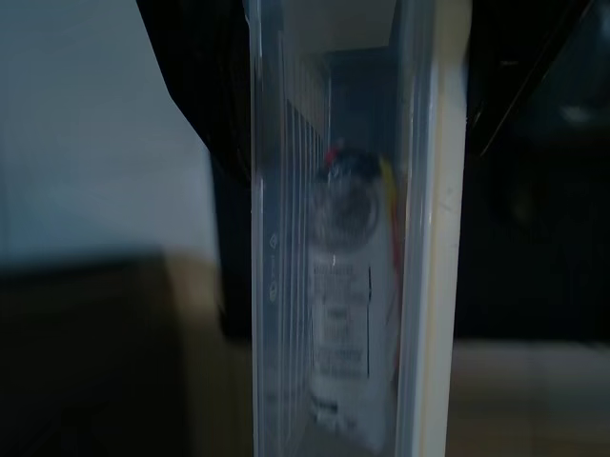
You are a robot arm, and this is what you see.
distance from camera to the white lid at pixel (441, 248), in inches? That's 3.8 inches.
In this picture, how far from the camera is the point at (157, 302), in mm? Around 851 millimeters.
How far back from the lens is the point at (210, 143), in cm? It's 8.6 centimeters away.
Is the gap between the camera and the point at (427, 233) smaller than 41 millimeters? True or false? False.
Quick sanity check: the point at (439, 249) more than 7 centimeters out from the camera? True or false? True.
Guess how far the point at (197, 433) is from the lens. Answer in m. It's about 0.842 meters away.
